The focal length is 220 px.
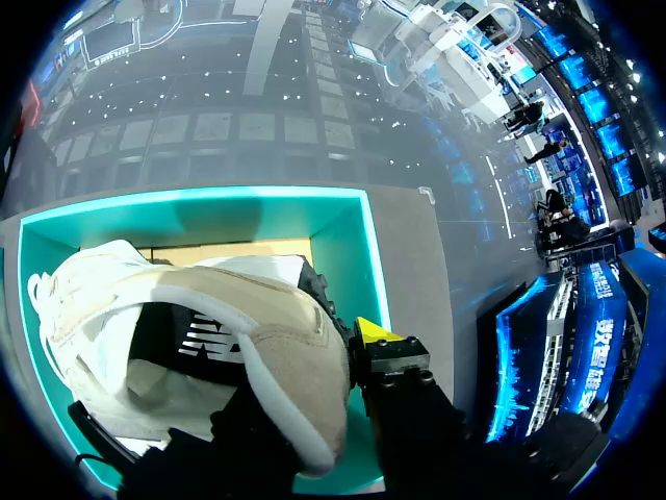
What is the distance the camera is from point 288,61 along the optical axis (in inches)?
14.31

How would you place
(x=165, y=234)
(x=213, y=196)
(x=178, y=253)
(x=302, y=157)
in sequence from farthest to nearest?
(x=302, y=157)
(x=178, y=253)
(x=165, y=234)
(x=213, y=196)

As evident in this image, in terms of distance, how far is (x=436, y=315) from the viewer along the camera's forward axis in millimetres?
376

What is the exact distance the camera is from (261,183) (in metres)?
0.28

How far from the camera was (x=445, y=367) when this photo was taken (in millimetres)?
361

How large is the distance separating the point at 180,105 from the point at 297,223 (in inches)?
12.13

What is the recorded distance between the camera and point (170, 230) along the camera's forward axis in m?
0.17

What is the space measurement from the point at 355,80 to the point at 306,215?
44.0cm

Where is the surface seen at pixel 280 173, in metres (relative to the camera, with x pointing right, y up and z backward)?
(-0.084, 0.098, -0.306)

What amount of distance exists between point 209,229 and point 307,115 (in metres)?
0.28

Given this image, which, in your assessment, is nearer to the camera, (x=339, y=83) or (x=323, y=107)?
(x=323, y=107)

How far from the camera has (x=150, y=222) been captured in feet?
0.44

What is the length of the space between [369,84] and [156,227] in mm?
544

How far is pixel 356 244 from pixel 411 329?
0.24m

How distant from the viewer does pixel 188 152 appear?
24.8 cm

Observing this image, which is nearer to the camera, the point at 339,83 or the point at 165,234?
the point at 165,234

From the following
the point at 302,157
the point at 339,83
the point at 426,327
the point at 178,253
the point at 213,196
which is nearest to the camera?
the point at 213,196

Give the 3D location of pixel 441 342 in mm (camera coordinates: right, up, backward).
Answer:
(206, -202, -369)

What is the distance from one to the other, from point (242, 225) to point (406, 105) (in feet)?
1.78

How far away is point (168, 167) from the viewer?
23.1 cm

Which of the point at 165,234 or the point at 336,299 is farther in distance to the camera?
the point at 336,299

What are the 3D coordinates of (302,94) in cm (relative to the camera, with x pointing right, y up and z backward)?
(-6.9, 28.1, -35.5)

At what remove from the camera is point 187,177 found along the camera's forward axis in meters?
0.24
